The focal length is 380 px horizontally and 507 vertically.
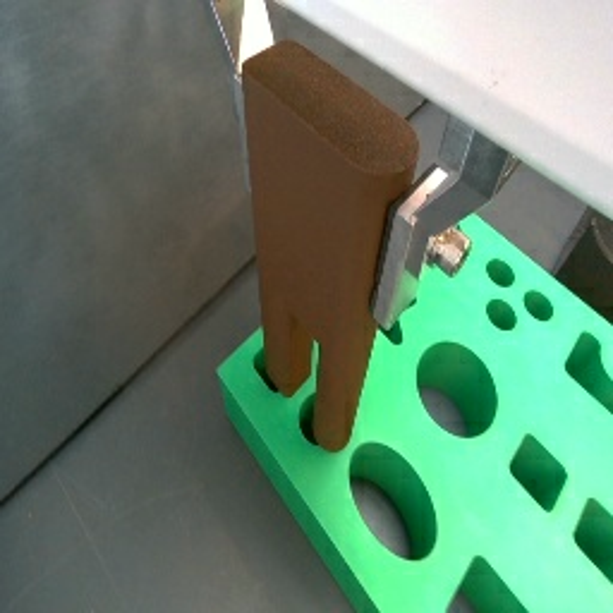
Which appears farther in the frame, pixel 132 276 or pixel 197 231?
pixel 197 231

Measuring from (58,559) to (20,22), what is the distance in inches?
10.16

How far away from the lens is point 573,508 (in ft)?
0.689

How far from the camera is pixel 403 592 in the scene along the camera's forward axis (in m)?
0.188

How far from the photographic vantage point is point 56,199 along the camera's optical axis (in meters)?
0.253

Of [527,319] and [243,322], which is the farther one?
[243,322]

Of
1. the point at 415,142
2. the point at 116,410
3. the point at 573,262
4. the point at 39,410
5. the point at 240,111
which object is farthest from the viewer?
the point at 573,262

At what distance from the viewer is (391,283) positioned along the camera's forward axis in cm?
12.5

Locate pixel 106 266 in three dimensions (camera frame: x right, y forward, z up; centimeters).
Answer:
(-14.1, 27.3, 2.3)

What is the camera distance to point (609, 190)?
6.1cm

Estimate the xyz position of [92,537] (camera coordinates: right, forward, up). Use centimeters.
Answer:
(-13.4, 24.1, -11.1)

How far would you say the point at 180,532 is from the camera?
24.4cm

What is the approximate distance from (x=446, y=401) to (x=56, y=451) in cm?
29.0

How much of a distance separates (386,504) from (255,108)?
8.33 inches

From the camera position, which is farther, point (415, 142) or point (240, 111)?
point (240, 111)

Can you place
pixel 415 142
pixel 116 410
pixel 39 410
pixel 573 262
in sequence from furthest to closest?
pixel 573 262 > pixel 116 410 > pixel 39 410 > pixel 415 142

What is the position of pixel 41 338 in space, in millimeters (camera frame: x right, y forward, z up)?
(-175, 252, -15)

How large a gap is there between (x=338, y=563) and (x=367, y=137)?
174mm

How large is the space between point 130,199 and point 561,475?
1.052 feet

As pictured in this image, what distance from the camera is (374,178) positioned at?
103 millimetres

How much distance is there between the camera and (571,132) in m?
0.061

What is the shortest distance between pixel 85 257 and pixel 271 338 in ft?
0.499

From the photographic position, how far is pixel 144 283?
29.0cm
